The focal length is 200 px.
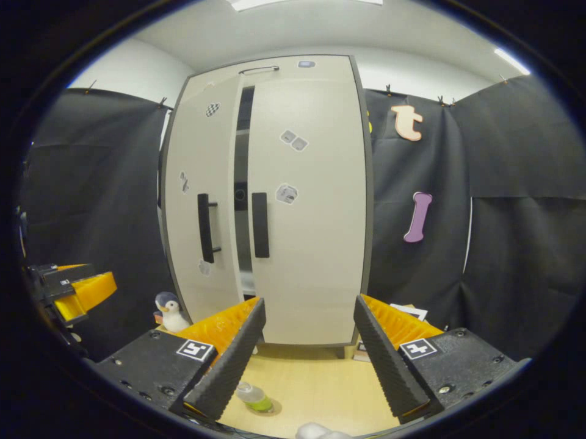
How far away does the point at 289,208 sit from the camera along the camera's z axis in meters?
0.381

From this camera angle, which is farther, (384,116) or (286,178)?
(384,116)

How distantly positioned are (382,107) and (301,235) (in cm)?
98.9

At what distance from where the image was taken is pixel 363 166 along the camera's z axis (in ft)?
1.209

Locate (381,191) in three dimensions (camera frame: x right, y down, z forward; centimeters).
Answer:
(42.6, -15.8, 86.5)

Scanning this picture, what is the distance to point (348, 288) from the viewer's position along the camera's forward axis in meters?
0.400

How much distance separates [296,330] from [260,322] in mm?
382

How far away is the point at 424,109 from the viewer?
0.775 m

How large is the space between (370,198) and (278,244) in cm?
21.6

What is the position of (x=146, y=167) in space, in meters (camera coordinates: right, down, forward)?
(-0.870, -0.348, 0.869)

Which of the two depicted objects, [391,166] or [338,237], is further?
[391,166]

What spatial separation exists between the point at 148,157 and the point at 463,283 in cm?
208.1

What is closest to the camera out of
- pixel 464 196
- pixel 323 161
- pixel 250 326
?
pixel 250 326

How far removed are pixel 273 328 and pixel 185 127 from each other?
612 mm

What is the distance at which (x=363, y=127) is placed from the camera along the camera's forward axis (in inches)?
14.17

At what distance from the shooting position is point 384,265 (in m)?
0.896

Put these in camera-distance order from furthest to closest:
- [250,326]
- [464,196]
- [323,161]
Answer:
1. [464,196]
2. [323,161]
3. [250,326]

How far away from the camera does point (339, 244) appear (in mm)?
388

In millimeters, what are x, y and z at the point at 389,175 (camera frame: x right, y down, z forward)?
(468, -250, 854)

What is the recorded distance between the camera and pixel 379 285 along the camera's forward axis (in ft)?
2.987

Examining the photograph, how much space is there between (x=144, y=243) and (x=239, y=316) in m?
1.137

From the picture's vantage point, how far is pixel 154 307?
2.856ft

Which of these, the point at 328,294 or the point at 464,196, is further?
the point at 464,196
